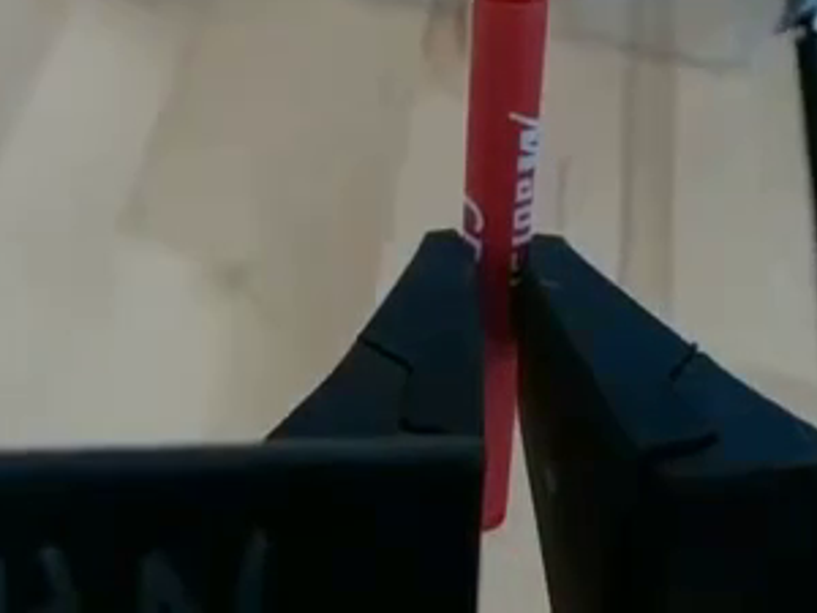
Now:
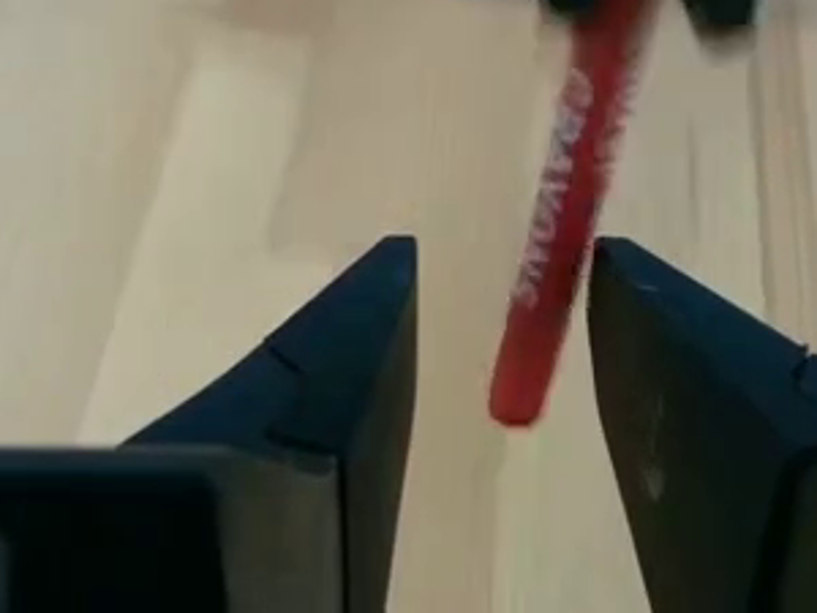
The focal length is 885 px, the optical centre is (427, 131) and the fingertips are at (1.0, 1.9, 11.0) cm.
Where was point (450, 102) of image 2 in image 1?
[330, 98]
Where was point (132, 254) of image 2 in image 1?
out of view
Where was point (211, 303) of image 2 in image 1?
[51, 285]
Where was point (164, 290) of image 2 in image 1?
[0, 267]
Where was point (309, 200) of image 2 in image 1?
[169, 185]
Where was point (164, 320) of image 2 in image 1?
out of view
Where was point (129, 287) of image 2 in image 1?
out of view
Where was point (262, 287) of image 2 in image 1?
[111, 271]
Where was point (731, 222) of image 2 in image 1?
[594, 240]
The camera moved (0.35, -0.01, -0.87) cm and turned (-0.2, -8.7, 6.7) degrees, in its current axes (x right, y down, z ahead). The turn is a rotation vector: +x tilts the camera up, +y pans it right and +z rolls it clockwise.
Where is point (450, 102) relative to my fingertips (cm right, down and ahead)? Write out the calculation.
Same point in image 1: (330, 98)
Lens distortion: small, but the point shifts too little to triangulate reliably
Estimated depth ~ 37.1 cm
Right of the camera = (x - centre x) * depth / focal length = (450 - 427) * 37.1 / 885 = 1.0 cm
Down from the camera = (y - centre y) * depth / focal length = (102 - 131) * 37.1 / 885 = -1.2 cm
Offset = (right, down, depth) - fingertips = (1.0, -1.2, 37.1) - (1.0, 1.9, 11.0) = (0.0, -3.1, 26.1) cm
Is that point where the fingertips would close? no
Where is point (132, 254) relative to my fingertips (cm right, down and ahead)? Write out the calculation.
Same point in image 1: out of view, so can't triangulate
Estimated depth ~ 32.7 cm
Right of the camera = (x - centre x) * depth / focal length = (132 - 427) * 32.7 / 885 = -10.9 cm
Down from the camera = (y - centre y) * depth / focal length = (254 - 131) * 32.7 / 885 = 4.5 cm
Offset = (right, down, depth) - fingertips = (-10.9, 4.5, 32.7) - (1.0, 1.9, 11.0) = (-11.9, 2.6, 21.7) cm
Is that point where the fingertips would close? no
